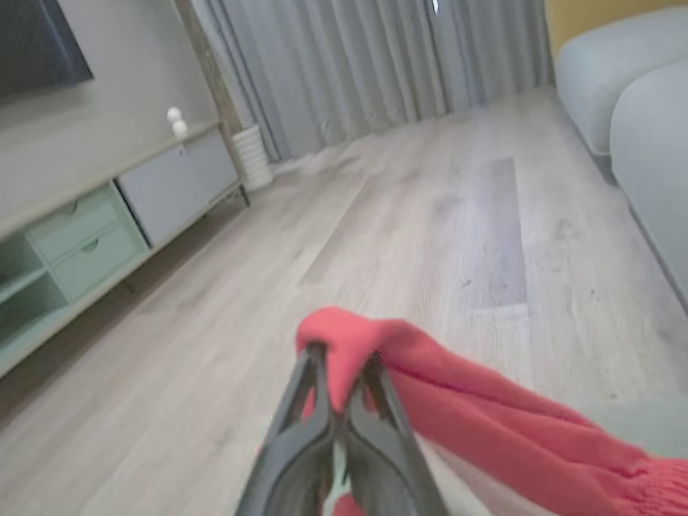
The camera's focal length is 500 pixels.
- Is distance camera to the spot at pixel column 481, row 183 smaller than 20 feet? Answer yes or no.
= Yes
- Let me know the depth of the spot at pixel column 248, row 71. Give it in feet. Number only.
= 12.1
- Work out how far the spot at pixel column 491, row 62 is from the camera's viewpoint. Give it in feet. Number only.
= 10.8
- Depth of the spot at pixel column 114, row 136 from the viewer in feet? Number only.
= 8.3
- Does the spot at pixel column 531, row 315 fall at a range of less than 2.3 feet from the camera? Answer yes or no.
= No
